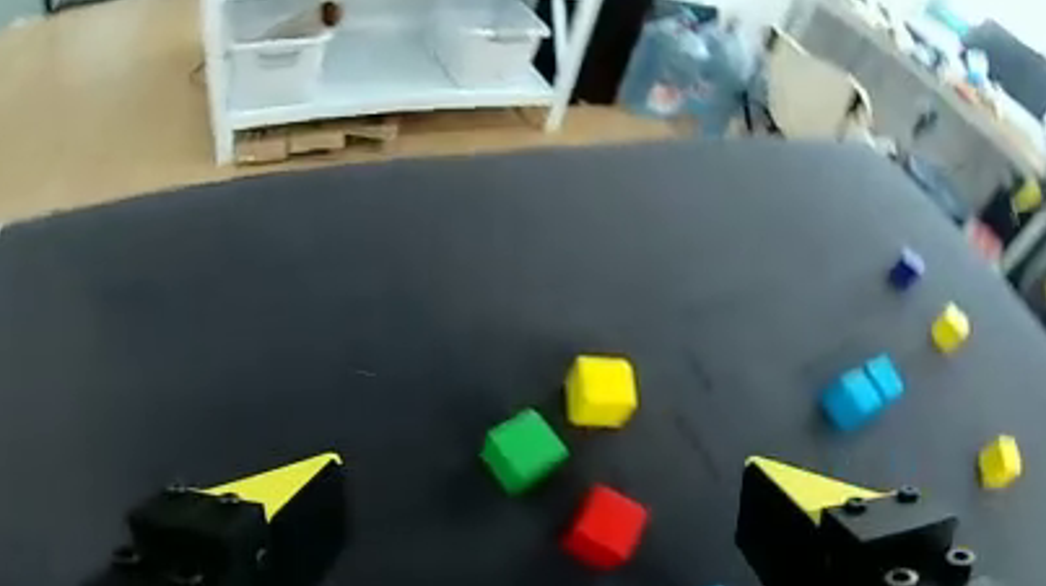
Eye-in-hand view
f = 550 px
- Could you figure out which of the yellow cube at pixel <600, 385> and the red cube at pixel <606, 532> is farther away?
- the yellow cube
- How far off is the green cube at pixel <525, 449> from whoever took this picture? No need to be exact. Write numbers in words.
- twenty-seven centimetres
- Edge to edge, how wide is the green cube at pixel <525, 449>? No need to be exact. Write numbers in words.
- four centimetres
